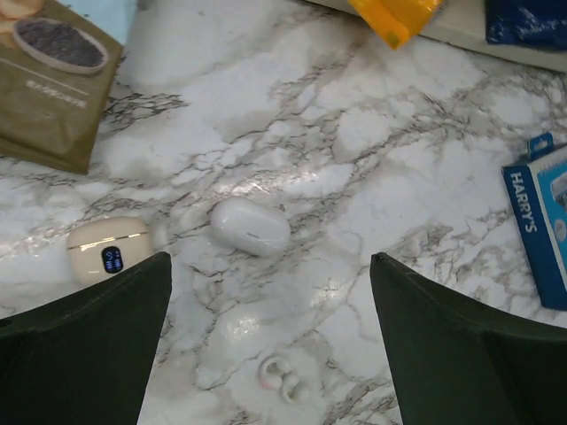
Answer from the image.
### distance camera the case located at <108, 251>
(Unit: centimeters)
roughly 23.3 centimeters

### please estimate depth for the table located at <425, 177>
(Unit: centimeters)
roughly 38.0 centimeters

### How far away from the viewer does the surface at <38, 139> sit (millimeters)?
roughly 216 millimeters

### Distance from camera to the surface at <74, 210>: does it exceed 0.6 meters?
no

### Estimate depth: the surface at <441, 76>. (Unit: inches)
roughly 15.8 inches

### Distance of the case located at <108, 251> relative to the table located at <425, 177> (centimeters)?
roughly 31.8 centimeters

